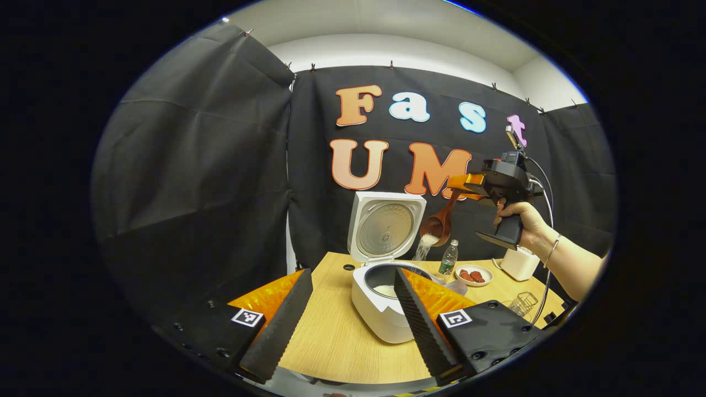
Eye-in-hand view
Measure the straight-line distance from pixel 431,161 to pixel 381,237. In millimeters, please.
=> 579 millimeters
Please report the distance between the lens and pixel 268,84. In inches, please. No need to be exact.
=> 26 inches
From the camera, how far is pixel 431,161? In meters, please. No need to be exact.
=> 0.84 meters
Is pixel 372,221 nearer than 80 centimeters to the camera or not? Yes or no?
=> yes
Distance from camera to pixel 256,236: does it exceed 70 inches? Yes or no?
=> no
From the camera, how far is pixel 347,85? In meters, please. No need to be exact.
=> 0.86 meters
